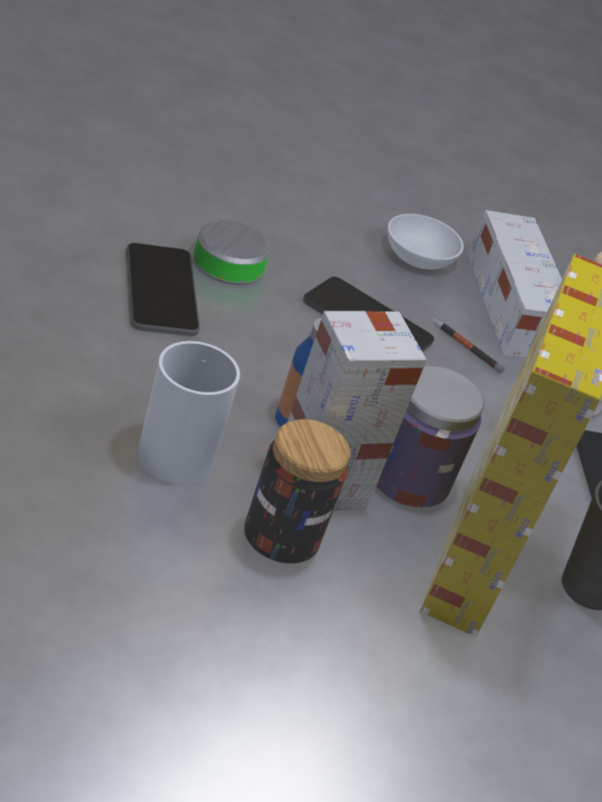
Quick one: the bowl at [424, 241] nearer the lens than the box at [360, 390]? -> Nope.
The pen at [470, 346] is how far from the camera, in metres? -> 1.52 m.
What's the depth to the jar at [432, 438], in metres? -> 1.23 m.
Taking the point at [589, 781] as the reference, how far behind it is the point at [396, 273] in depth, in metres? -> 0.52 m.
How far off is the point at [137, 245] from whoever took this picture, in metres? -> 1.50 m.
I need the actual distance from the bowl at [424, 241] to the pen at [470, 346], not the on-screen one. Answer in metres. -> 0.21 m.
What distance is the point at [495, 438] from the camera at, in metres? -> 1.14 m.
